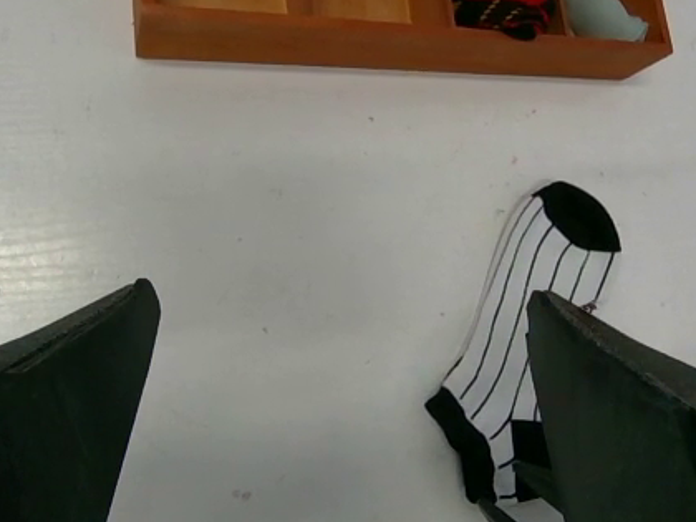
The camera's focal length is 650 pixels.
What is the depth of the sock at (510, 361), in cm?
40.1
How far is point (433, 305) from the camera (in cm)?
38.9
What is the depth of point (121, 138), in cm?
34.0
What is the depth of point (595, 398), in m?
0.106
